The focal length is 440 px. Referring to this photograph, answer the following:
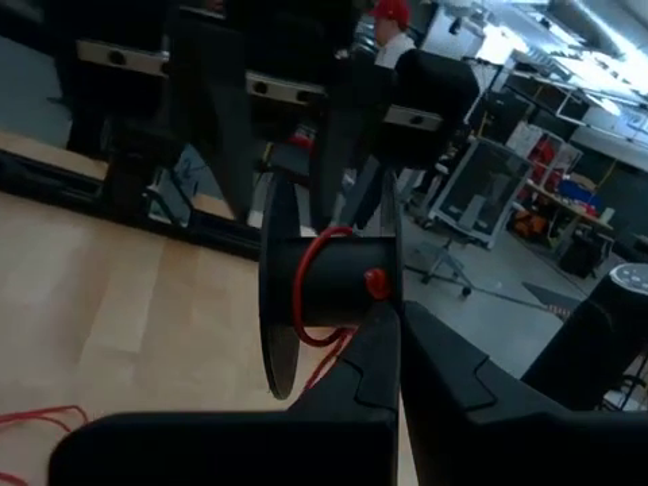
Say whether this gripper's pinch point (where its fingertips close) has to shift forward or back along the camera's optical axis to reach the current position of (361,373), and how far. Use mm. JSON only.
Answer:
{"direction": "back", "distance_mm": 42}

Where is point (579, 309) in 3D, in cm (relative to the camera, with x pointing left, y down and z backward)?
(-49.8, 13.1, -81.2)

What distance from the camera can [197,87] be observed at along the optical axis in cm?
17.9

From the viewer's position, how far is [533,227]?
4.988 meters

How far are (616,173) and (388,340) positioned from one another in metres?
5.523

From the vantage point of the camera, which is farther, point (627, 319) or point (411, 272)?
point (411, 272)

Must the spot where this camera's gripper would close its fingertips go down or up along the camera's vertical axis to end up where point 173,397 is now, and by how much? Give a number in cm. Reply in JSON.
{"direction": "down", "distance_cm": 11.0}

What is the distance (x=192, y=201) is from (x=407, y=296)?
2.164 metres

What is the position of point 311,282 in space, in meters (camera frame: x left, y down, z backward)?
(0.003, 0.011, -0.124)

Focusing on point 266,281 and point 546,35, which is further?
point 546,35

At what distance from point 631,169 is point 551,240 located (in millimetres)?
1105

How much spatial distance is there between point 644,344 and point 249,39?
879mm

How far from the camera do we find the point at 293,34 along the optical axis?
0.644 feet

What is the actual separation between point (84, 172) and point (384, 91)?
0.559m

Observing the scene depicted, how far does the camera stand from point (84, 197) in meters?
0.549

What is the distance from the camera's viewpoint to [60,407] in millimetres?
324

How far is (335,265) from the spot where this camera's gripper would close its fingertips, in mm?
25

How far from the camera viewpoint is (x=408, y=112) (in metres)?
0.217

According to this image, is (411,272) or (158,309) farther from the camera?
(411,272)

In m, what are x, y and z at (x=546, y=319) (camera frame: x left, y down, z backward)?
(-1.809, 0.622, -3.417)

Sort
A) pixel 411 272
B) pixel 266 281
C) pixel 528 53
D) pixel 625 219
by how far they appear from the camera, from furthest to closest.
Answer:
pixel 528 53 → pixel 625 219 → pixel 411 272 → pixel 266 281

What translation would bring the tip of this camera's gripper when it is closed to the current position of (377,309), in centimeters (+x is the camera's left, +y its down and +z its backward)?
(0.7, -0.4, 1.3)

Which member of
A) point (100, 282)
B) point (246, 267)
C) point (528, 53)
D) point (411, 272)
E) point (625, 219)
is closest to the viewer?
point (100, 282)

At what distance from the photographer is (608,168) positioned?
4.577 m

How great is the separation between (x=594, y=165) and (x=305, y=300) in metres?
5.537

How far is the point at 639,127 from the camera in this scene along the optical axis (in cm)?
445.1

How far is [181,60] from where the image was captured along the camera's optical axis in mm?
178
